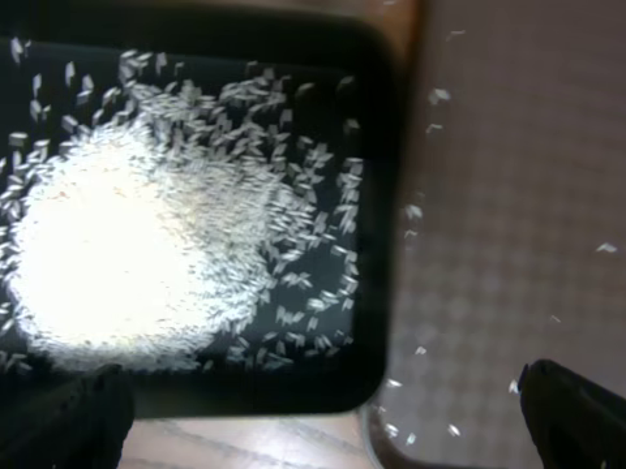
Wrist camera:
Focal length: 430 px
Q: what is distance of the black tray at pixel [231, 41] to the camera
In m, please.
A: 0.216 metres
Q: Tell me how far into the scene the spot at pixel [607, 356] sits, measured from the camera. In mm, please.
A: 257 millimetres
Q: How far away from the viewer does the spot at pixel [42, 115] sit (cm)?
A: 21.7 centimetres
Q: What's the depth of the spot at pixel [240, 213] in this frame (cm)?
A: 22.9 centimetres
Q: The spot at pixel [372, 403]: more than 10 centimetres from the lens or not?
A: Yes
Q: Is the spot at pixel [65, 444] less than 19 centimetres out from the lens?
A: Yes
